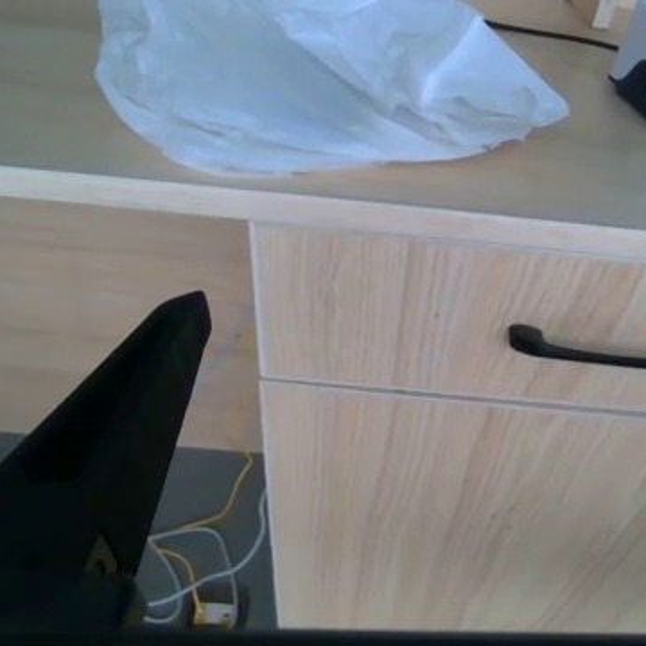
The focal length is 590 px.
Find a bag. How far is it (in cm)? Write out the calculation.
Location: (309, 81)
Opposite edges: (101, 87), (551, 87)
Apparent span = 551 - 101 = 450 px
Actual span ≈ 23.0 cm
Distance from the camera = focal length × actual span / apparent span = 590 × 23.0 / 450 = 30.2 cm
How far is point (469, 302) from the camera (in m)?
0.34
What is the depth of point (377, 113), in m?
0.29
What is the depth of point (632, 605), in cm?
63.1
